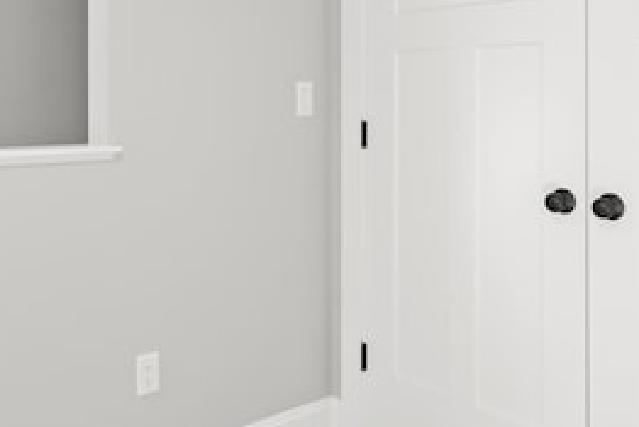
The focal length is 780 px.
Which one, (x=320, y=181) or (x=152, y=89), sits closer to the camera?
(x=152, y=89)

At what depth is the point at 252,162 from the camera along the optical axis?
255cm

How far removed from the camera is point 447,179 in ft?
7.98

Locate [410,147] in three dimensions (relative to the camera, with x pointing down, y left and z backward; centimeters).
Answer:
(-22, -28, -251)

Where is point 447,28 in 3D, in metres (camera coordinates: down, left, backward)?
(-0.56, -0.38, -2.36)

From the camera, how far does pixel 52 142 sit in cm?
341

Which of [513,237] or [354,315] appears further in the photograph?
[354,315]

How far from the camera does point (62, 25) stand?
3326mm

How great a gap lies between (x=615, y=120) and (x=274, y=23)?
1.09 meters

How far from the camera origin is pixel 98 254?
7.18ft

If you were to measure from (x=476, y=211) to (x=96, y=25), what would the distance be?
1.24 metres

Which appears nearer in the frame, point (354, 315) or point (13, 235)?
point (13, 235)

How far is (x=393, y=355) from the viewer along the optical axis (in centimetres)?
266

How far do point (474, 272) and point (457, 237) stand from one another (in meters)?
0.11

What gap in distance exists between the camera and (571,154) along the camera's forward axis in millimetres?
2145

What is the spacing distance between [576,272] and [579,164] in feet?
0.92

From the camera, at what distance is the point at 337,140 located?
275cm

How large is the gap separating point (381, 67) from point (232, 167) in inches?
23.1

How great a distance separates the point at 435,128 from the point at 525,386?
769mm

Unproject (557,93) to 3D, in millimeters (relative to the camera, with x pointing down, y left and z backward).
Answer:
(-328, -625, -2146)

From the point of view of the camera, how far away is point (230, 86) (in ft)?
8.04
